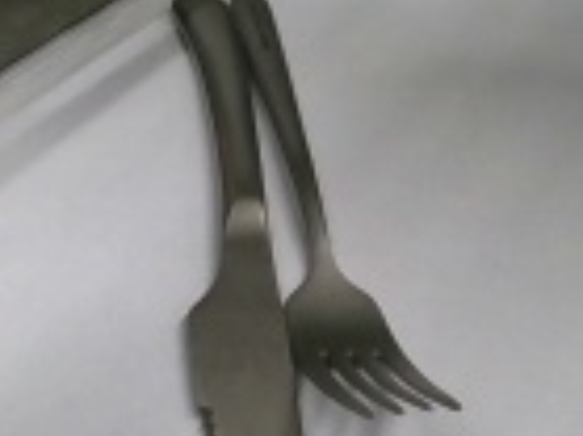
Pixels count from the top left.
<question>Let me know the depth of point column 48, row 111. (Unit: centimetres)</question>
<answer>25.0 cm</answer>
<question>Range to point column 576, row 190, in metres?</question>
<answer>0.261 m</answer>
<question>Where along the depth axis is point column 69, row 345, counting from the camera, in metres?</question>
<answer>0.188 m</answer>
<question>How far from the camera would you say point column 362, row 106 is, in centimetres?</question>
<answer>27.5 cm</answer>
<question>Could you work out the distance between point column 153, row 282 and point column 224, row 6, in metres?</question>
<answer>0.121 m</answer>
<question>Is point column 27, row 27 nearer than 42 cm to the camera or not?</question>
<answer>yes</answer>
